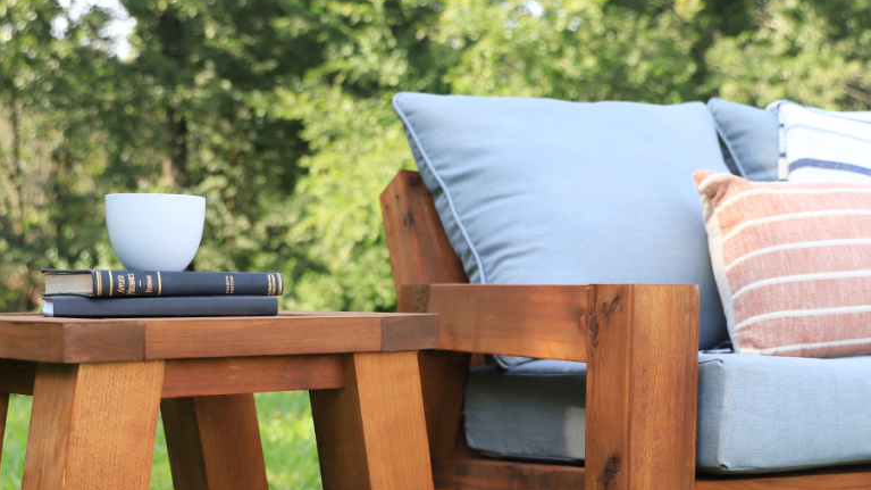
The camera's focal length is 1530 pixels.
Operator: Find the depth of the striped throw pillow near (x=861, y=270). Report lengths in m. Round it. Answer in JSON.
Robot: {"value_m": 2.0}
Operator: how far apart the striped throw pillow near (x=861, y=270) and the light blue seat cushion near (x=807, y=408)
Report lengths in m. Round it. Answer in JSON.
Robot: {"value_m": 0.3}
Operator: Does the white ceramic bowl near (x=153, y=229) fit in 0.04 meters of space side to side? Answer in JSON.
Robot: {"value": false}
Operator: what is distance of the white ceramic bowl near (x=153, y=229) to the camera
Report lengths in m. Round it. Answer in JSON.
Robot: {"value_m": 1.7}
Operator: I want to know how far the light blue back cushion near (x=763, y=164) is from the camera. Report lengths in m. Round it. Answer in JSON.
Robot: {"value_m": 2.4}
